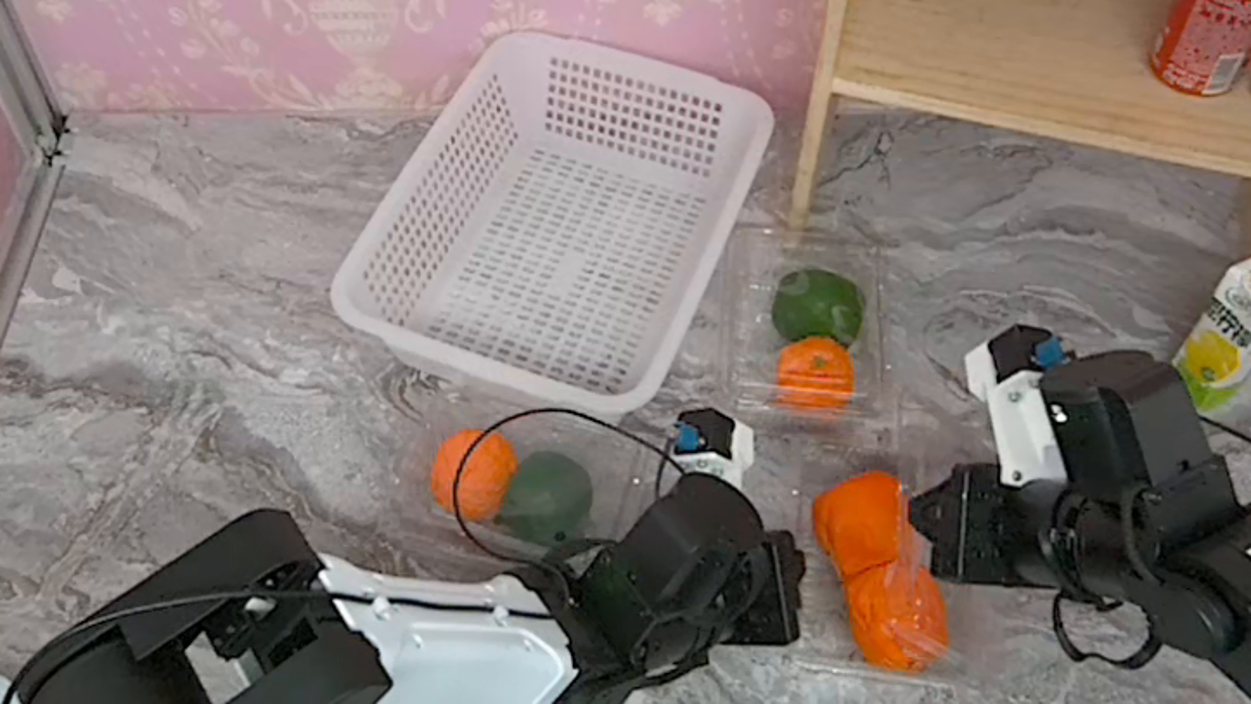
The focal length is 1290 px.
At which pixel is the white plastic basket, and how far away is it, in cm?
(566, 217), 114.2 cm
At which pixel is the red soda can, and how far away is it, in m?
(1217, 12), 0.883 m
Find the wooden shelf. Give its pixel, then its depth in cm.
(935, 35), 99.7 cm
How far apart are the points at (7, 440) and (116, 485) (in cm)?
10.3
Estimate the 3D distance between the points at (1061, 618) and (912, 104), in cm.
40.0
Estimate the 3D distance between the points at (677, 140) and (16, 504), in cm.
61.5
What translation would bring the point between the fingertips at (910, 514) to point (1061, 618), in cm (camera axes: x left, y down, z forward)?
-5.5, 3.4, -11.0
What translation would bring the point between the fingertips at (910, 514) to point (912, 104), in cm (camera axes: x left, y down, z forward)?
-3.7, -27.6, 14.4
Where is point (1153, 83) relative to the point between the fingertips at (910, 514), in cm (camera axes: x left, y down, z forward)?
-21.6, -29.1, 14.1
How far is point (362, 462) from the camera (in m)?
0.999
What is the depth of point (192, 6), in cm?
116.5
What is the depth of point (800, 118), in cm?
100.3
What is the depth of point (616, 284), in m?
1.095
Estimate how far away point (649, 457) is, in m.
0.800
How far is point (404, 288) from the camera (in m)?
1.056
